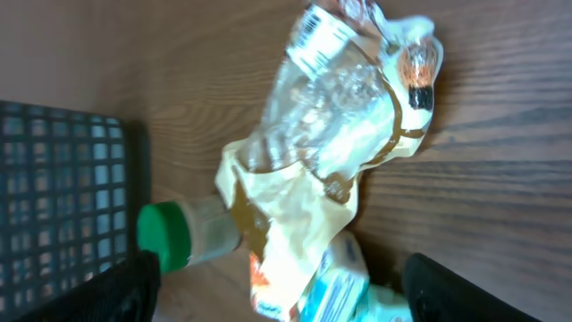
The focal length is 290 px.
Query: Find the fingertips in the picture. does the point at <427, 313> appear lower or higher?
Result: lower
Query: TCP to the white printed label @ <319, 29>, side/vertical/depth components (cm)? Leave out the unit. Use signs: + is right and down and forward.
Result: +2.4, -7.0, +14.4
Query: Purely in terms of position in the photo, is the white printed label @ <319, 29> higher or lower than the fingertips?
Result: higher
